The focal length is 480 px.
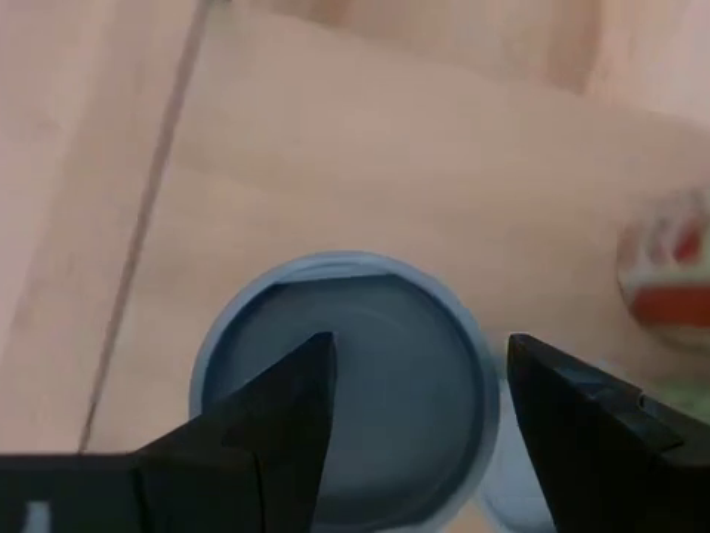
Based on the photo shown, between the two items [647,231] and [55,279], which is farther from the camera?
[55,279]

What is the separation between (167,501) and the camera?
0.132ft

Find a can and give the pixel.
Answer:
[343,388]

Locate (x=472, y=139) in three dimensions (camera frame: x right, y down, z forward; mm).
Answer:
(46, -49, 184)

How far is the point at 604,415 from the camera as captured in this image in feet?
0.22

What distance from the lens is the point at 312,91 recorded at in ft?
0.60

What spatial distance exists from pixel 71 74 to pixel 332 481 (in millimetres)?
218

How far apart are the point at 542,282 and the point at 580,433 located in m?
0.12

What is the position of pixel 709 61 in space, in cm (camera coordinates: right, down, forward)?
(18.3, -10.6, 23.5)

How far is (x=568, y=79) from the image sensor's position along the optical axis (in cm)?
23.3

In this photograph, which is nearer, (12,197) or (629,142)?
(629,142)

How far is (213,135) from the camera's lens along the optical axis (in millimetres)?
181

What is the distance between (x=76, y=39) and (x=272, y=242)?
14.7 centimetres

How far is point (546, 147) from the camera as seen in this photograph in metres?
0.18

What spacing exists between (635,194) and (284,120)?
0.463 ft

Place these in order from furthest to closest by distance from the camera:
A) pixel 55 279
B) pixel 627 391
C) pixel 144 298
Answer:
pixel 55 279
pixel 144 298
pixel 627 391

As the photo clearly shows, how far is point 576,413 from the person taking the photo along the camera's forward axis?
0.07m

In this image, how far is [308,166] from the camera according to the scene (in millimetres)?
182
